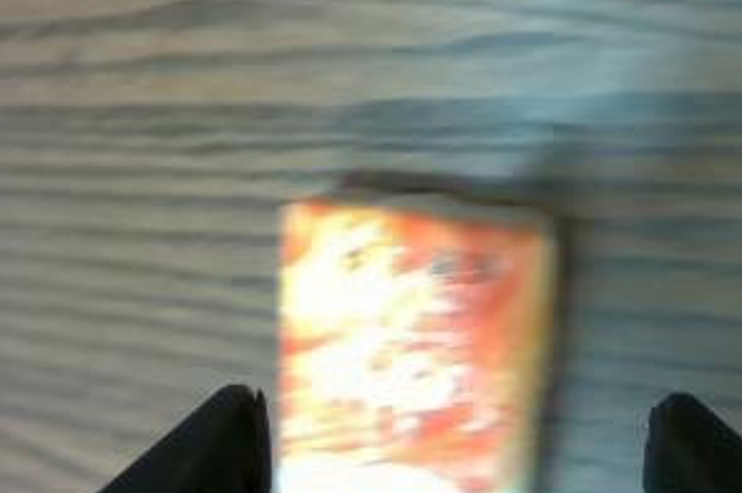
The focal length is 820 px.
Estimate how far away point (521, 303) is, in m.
0.150
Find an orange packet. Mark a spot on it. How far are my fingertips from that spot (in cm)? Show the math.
Where the fingertips would meet: pixel (464, 432), depth ≈ 9.5 cm
Orange packet: pixel (418, 272), depth ≈ 15.3 cm
Ahead = object depth - fingertip depth = 15.3 - 9.5 = 5.8 cm
Right of the fingertips ≈ -0.9 cm
Down from the fingertips ≈ -0.9 cm
Distance = √(ahead² + right² + down²) = √(5.8² + (-0.9)² + (-0.9)²) = 5.9 cm
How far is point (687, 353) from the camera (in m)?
0.168
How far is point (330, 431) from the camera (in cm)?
16.0
